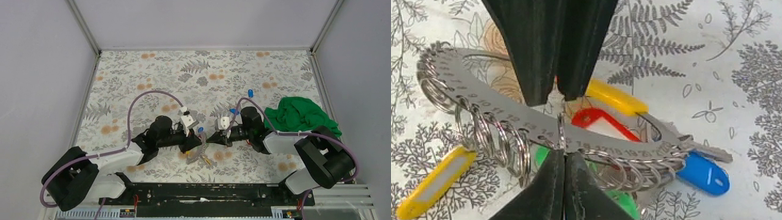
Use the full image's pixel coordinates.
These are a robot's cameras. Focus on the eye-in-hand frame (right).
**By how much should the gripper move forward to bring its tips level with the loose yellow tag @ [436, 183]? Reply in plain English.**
To be level with the loose yellow tag @ [436, 183], the gripper must still advance 1.4 centimetres.

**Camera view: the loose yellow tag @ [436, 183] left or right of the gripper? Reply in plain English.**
Relative to the end effector, the loose yellow tag @ [436, 183] falls on the left.

